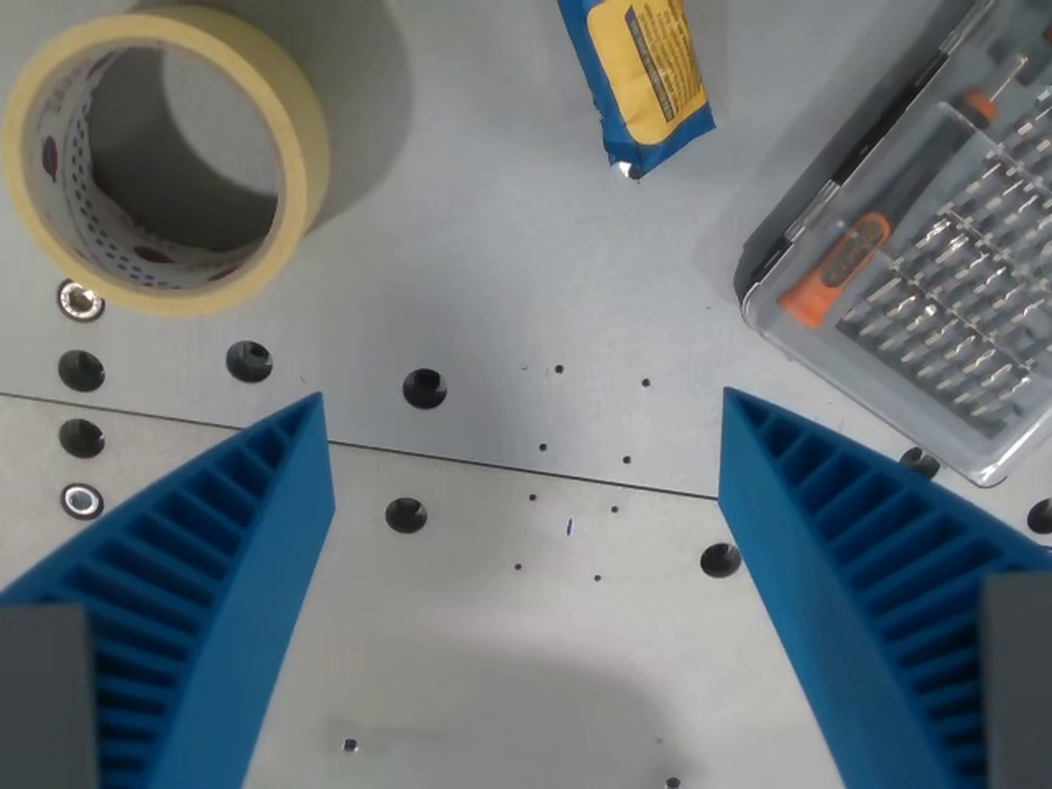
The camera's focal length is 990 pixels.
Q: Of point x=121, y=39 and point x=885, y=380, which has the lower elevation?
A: Point x=885, y=380.
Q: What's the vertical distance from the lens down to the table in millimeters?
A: ~369 mm.
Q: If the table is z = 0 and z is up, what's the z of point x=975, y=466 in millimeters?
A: ~19 mm.
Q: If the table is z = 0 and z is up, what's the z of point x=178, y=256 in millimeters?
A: ~16 mm.
